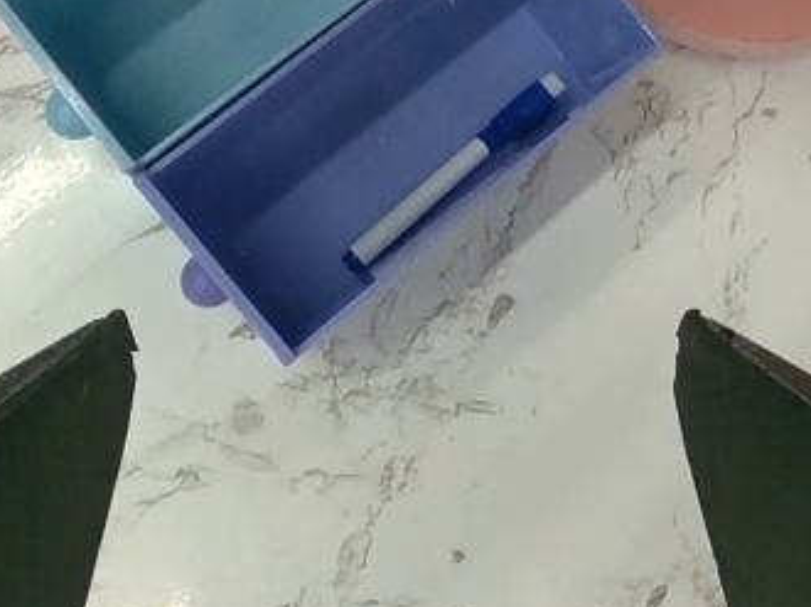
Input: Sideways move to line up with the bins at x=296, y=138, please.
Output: Left 43mm
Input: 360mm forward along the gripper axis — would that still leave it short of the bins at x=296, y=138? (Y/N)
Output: N
